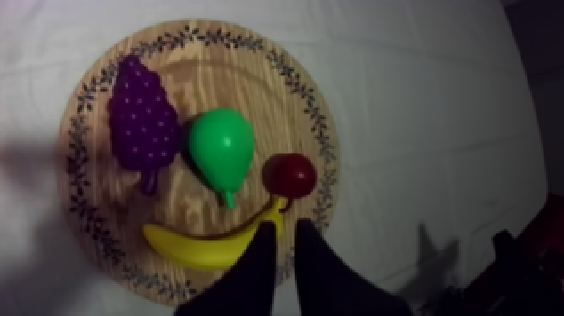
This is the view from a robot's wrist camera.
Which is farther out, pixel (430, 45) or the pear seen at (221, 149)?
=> pixel (430, 45)
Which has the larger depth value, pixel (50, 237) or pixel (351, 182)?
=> pixel (351, 182)
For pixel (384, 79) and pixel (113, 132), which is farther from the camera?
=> pixel (384, 79)
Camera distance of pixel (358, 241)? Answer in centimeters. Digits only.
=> 43.0
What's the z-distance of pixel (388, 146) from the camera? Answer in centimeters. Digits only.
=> 47.2
